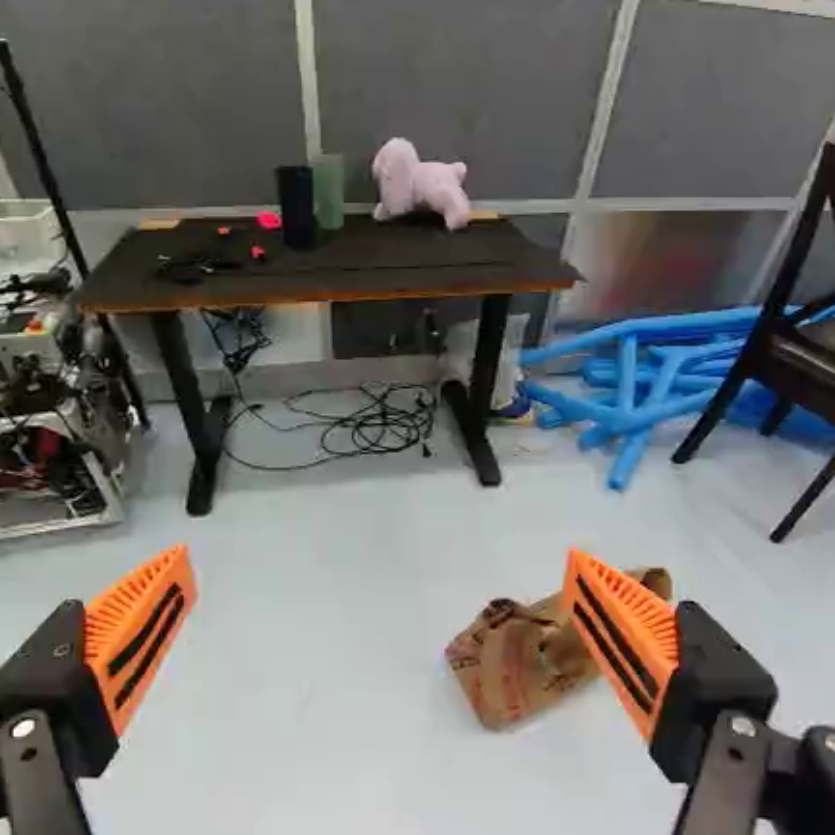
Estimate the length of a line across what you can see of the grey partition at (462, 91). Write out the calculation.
True size ≈ 74.6 cm
Opposite edges: (319, 84), (597, 98)
Size in the image = √((597 − 319)² + (98 − 84)²) = 278 px
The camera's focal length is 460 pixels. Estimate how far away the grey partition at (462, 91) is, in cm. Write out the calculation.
Depth = focal length × true size ÷ size in the image = 460 × 74.6 ÷ 278 = 123.4 cm
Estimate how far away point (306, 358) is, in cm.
173.7
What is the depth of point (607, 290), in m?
1.697
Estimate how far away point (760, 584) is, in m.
1.170
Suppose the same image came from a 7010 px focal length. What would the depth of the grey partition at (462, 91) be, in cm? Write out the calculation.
Depth = focal length × true size ÷ size in the image = 7010 × 74.6 ÷ 278 = 1881.1 cm
